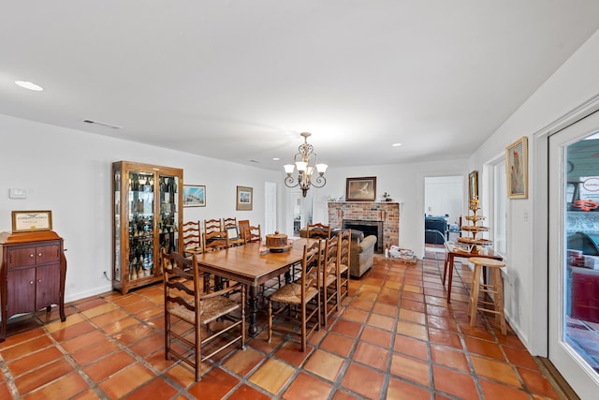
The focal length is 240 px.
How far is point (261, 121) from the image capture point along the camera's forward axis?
8.98 feet

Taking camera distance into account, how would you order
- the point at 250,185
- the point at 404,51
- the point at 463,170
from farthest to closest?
the point at 250,185, the point at 463,170, the point at 404,51

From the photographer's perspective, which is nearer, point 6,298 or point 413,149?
point 6,298

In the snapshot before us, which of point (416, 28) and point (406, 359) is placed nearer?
point (416, 28)

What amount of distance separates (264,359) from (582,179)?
2.75 m

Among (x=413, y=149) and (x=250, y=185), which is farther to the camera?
(x=250, y=185)

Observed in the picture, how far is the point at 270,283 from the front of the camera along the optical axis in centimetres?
373

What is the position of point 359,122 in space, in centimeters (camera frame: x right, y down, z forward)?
(70, -90, 274)

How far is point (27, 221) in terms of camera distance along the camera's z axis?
2656 mm

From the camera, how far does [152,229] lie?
3.71m

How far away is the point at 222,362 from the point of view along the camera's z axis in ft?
6.48

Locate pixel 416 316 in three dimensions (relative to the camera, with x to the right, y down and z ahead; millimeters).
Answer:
(1353, 1348, 2744)

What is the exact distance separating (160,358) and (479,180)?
4.94 metres

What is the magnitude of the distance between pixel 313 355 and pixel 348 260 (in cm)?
150

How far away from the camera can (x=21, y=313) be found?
2.38 m

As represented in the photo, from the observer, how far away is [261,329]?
8.13ft

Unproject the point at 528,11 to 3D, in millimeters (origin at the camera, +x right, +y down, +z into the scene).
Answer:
(1115, -917, 1151)

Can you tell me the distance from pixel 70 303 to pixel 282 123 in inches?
138

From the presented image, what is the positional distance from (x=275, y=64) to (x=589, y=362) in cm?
288

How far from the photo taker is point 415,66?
5.32 feet

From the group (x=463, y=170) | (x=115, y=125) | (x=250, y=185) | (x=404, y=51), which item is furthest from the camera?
(x=250, y=185)

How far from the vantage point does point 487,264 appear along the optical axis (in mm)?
2492

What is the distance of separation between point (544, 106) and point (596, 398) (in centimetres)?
199
